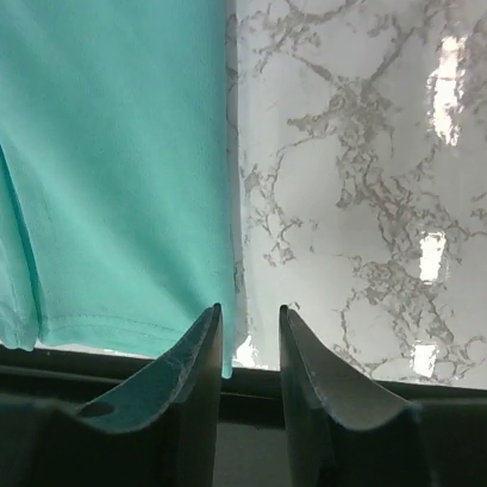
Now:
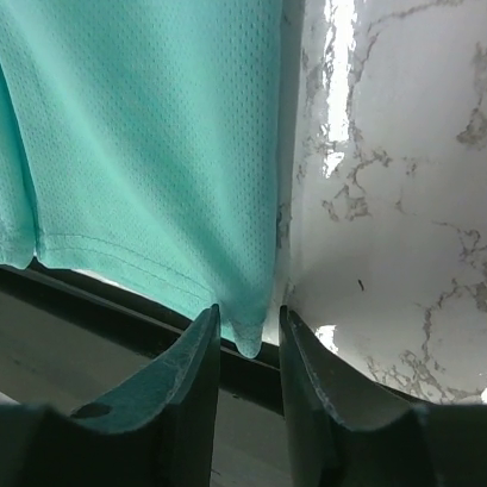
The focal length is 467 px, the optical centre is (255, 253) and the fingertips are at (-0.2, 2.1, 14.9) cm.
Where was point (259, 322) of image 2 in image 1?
[230, 348]
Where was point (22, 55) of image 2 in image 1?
[33, 184]
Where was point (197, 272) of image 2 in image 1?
[179, 323]
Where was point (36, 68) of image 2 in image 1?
[44, 193]
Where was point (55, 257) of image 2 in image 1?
[57, 336]
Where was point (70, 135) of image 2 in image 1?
[69, 238]
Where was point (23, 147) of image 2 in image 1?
[31, 253]
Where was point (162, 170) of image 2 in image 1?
[145, 250]
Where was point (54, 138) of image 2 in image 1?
[56, 243]
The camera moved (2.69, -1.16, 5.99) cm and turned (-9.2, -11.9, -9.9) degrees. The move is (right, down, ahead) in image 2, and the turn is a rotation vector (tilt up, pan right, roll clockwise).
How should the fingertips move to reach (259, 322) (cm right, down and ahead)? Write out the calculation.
Match in image 1: (230, 348)
Lens distortion: small
Corrected for the turn = (230, 348) rotated by (9.2, 11.9, 9.9) degrees = (317, 275)
Shift in x = 317 - 259 = 58 px
Pixels from centre = 317 - 255 = 62 px
Depth = (focal length * move right - pixels from centre * move ahead) / shift = (467 * 2.69 - 62 * 5.99) / 58 = (1256.23 - 371.38) / 58 = 884.85 / 58 = 15.3 cm
Right of the camera = (x - centre x) * depth / focal length = (259 - 255) * 15.3 / 467 = 0.1 cm
Down from the camera = (y - centre y) * depth / focal length = (322 - 253) * 15.3 / 467 = 2.3 cm
From the fingertips = (right, down, depth) - fingertips = (0.1, 2.3, 15.3) - (-0.2, 2.1, 14.9) = (0.3, 0.2, 0.4) cm
Would closing now pinch that exact spot? yes
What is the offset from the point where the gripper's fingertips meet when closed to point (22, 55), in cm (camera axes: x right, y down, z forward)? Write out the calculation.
Match in image 1: (33, 184)
Lens distortion: small
Corrected for the turn = (33, 184) rotated by (9.2, 11.9, 9.9) degrees = (156, 84)
Shift in x = 156 - 22 = 134 px
Pixels from centre = 156 - 255 = -99 px
Depth = (focal length * move right - pixels from centre * move ahead) / shift = (467 * 2.69 - (-99) * 5.99) / 134 = (1256.23 - (-593.01)) / 134 = 1849.24 / 134 = 13.8 cm
Right of the camera = (x - centre x) * depth / focal length = (22 - 255) * 13.8 / 467 = -6.9 cm
Down from the camera = (y - centre y) * depth / focal length = (55 - 253) * 13.8 / 467 = -5.9 cm
From the fingertips = (right, down, depth) - fingertips = (-6.9, -5.9, 13.8) - (-0.2, 2.1, 14.9) = (-6.7, -8.0, -1.1) cm
Would closing now pinch that exact spot? no
